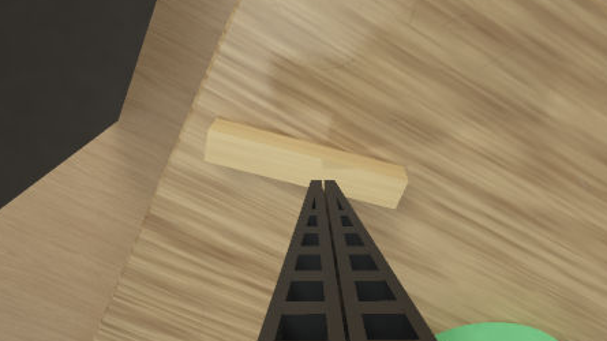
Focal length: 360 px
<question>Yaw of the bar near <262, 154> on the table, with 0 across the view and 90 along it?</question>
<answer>14°.</answer>
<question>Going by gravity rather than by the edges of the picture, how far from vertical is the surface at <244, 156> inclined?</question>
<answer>90°.</answer>
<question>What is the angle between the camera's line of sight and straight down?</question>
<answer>32°.</answer>
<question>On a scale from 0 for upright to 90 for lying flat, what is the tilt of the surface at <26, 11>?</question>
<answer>0°.</answer>
